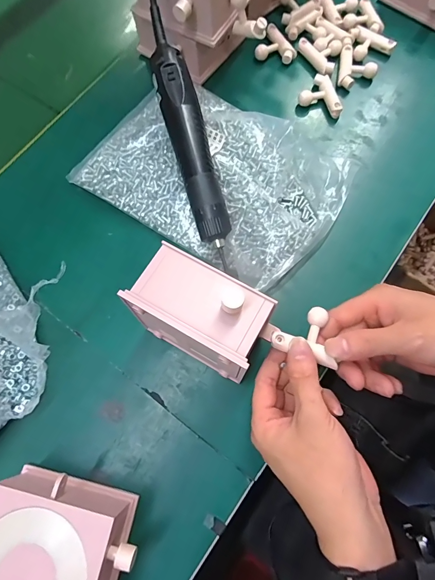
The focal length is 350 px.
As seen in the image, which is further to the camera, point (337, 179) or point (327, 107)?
point (327, 107)

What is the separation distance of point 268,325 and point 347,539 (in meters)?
0.15

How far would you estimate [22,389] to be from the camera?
0.34 meters

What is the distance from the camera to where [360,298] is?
298 mm

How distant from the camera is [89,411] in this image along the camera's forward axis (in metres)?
0.34

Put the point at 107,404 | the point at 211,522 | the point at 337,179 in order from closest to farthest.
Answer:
the point at 211,522, the point at 107,404, the point at 337,179

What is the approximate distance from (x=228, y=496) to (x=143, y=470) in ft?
0.26

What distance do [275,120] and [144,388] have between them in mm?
307

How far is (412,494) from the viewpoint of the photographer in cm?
34.8

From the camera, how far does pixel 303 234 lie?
377mm

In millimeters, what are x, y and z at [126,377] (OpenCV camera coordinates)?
(-90, 86, 350)

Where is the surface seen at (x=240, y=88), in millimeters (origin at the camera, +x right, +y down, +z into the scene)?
(30, -261, 446)

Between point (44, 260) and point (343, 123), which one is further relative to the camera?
point (343, 123)

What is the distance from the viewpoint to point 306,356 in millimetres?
279

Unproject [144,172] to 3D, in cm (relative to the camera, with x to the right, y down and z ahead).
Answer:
(-8.0, -13.0, 38.6)

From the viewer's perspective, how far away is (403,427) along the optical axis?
451 mm

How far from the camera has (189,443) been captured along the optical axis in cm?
32.8

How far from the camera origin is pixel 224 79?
44.7 centimetres

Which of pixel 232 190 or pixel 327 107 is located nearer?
pixel 232 190

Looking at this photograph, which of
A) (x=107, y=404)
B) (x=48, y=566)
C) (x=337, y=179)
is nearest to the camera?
(x=48, y=566)

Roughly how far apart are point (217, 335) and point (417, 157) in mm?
340

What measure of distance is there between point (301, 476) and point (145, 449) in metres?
0.15

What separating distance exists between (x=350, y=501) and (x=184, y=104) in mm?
361
